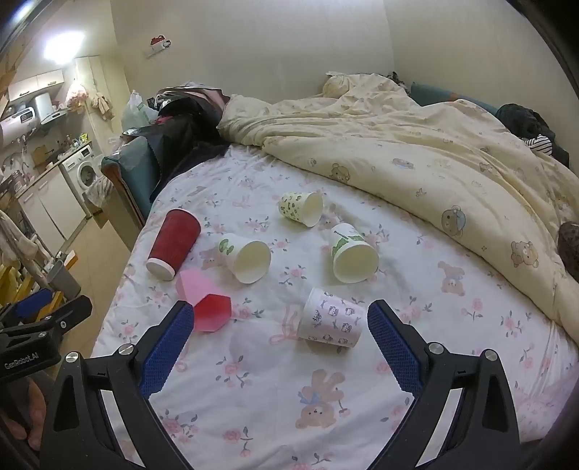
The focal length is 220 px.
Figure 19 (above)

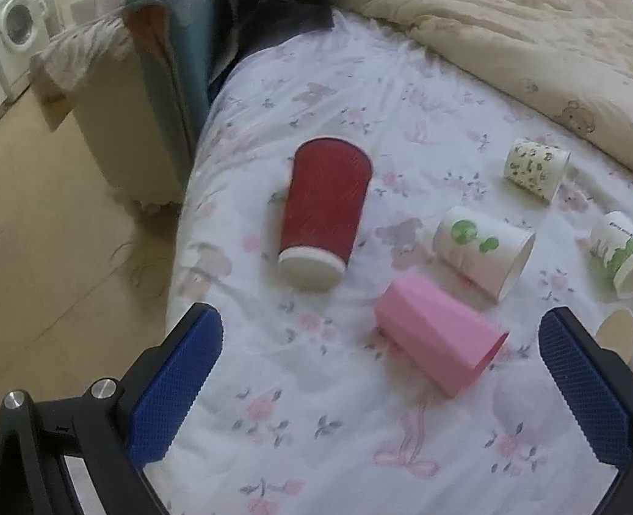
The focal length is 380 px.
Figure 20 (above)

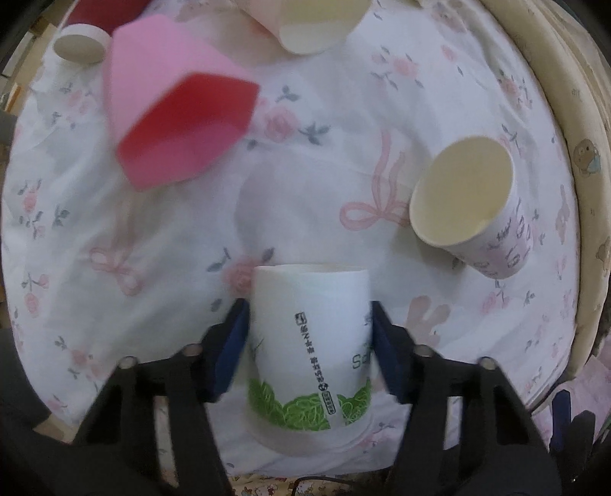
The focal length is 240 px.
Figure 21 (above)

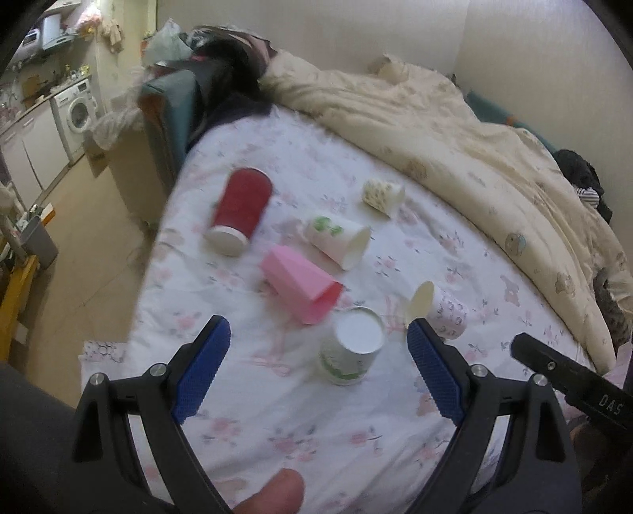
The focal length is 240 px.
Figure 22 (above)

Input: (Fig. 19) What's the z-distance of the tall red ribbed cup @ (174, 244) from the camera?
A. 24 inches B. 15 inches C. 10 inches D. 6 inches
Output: B
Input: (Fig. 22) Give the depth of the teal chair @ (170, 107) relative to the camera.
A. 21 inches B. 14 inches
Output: B
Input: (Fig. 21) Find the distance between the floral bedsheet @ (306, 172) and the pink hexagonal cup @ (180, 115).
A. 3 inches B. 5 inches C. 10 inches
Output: A
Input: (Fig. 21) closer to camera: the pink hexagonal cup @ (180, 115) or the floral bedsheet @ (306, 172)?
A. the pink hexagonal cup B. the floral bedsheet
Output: A
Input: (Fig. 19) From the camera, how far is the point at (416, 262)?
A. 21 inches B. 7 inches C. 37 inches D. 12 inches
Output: D
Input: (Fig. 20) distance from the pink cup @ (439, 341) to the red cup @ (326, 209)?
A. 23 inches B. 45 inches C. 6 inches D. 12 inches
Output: C
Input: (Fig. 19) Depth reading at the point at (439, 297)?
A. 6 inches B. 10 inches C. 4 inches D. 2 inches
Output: B
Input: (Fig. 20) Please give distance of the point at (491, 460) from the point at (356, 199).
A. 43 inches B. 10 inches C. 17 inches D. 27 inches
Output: B
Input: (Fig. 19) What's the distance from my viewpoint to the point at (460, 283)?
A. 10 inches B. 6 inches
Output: A
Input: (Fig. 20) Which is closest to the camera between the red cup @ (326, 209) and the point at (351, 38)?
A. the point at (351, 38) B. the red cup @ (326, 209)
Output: B
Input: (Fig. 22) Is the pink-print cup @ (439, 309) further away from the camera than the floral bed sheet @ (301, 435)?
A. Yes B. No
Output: A
